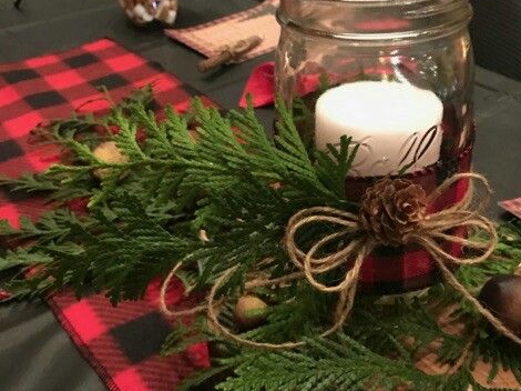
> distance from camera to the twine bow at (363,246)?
~54.1 centimetres
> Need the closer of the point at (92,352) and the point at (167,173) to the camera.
The point at (167,173)
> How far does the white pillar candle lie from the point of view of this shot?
~55.1 centimetres
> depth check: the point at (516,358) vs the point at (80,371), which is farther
The point at (80,371)
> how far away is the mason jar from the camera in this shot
~57.6 centimetres
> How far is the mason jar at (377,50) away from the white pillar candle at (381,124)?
~4.8 centimetres
